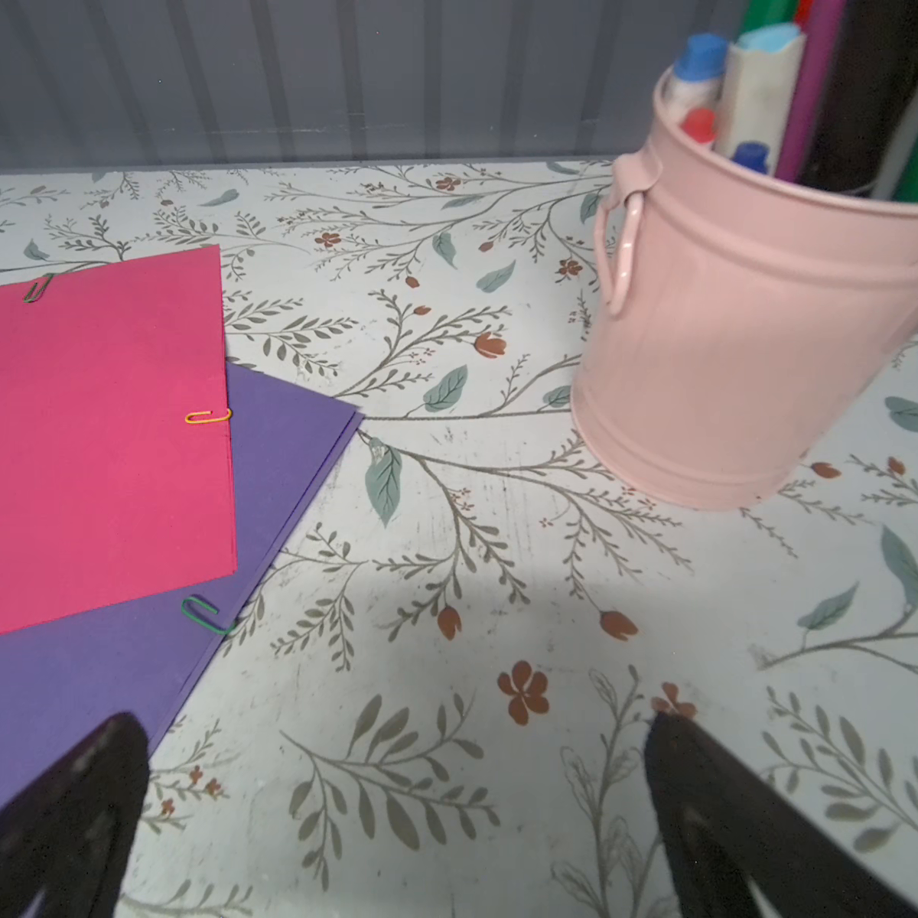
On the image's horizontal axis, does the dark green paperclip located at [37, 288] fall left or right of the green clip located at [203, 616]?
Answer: Left.
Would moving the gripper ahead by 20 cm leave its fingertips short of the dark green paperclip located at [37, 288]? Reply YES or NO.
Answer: YES.
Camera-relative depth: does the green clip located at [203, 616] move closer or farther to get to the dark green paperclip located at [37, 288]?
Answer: Farther.
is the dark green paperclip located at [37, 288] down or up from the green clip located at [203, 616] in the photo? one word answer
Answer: Up.
